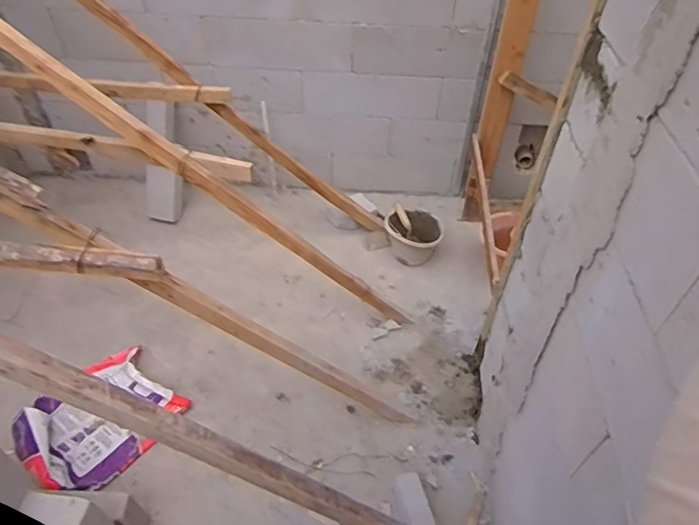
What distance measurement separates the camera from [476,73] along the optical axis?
6.743 feet

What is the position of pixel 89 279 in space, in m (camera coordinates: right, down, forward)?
(-0.966, 0.064, 1.910)

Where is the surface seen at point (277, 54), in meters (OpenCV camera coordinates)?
(-0.289, -0.845, 2.052)

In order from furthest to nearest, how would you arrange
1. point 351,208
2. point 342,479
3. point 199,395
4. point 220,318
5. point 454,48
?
point 351,208
point 454,48
point 199,395
point 342,479
point 220,318

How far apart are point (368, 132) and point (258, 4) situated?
0.686 meters

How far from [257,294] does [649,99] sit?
162.5cm

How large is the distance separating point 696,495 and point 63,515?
1.254 m

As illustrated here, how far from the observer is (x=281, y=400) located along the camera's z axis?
5.682 feet

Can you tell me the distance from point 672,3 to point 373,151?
1711 mm

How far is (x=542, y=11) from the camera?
6.094ft

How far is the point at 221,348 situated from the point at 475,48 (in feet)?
4.979

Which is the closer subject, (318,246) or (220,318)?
(220,318)

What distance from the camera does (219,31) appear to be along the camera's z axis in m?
1.986

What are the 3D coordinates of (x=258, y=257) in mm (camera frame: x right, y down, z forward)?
(-390, -20, 2192)

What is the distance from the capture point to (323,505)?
1162 mm

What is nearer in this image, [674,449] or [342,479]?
[674,449]

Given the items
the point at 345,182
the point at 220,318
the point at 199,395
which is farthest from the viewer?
the point at 345,182

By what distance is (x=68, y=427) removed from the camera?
1654 mm

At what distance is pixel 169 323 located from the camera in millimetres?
2030

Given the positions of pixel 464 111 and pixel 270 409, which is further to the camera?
pixel 464 111

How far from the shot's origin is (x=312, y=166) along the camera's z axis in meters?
2.396

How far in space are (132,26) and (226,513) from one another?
157.5cm

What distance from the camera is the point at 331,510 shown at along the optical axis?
1.167m
